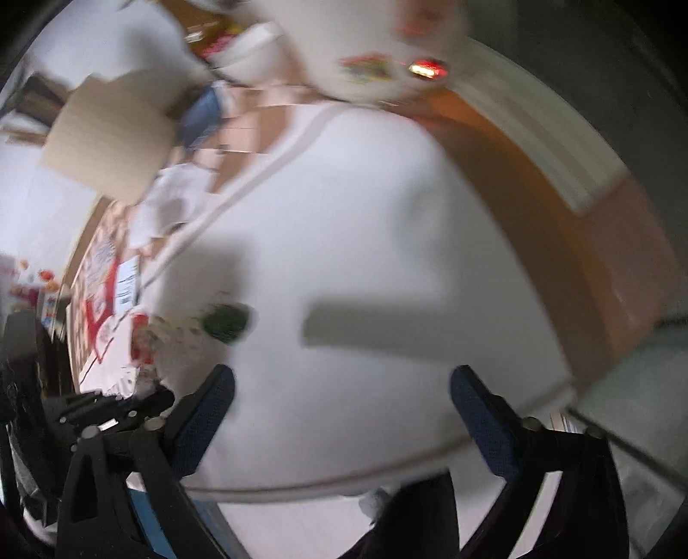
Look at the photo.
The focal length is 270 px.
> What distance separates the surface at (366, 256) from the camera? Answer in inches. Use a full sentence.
From the lens, the surface at (366, 256) is about 6.0 in away.
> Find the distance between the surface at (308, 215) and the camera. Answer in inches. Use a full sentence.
The distance between the lens and the surface at (308, 215) is 6.8 in.
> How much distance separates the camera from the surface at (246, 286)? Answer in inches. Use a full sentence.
From where the picture was taken, the surface at (246, 286) is about 7.2 in away.
